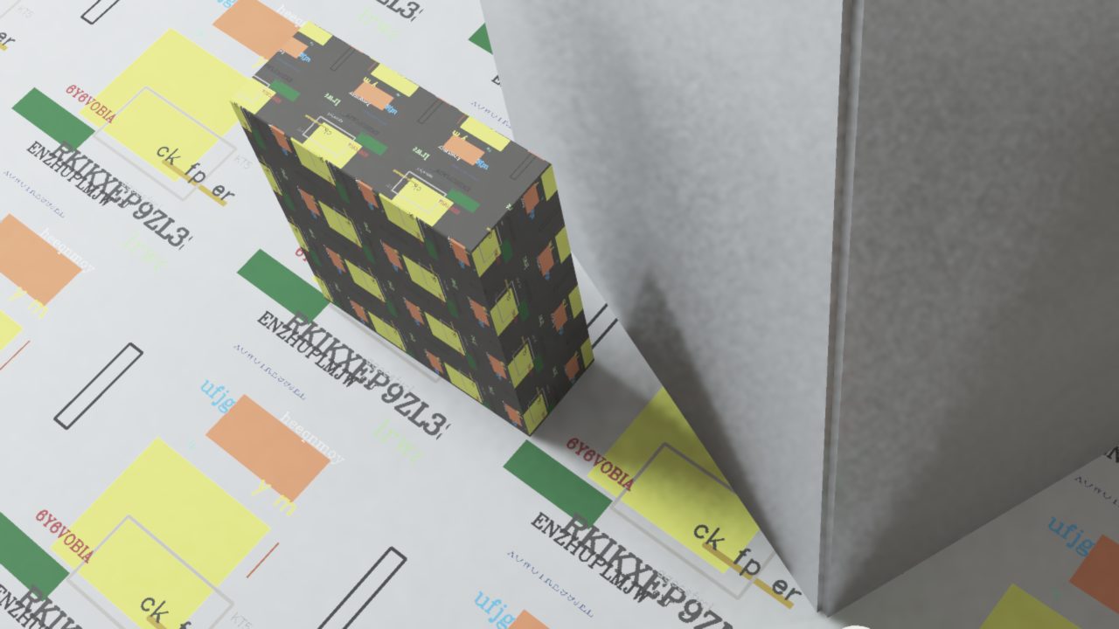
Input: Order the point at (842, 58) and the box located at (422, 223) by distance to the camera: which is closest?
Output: point at (842, 58)
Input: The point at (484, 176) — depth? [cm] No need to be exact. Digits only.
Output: 86
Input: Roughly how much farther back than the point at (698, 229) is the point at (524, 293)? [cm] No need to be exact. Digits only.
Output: 15
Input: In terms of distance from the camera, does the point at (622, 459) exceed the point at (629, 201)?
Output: Yes
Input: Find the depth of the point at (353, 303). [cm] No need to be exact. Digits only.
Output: 106
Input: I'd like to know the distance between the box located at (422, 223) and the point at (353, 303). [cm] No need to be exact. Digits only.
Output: 22
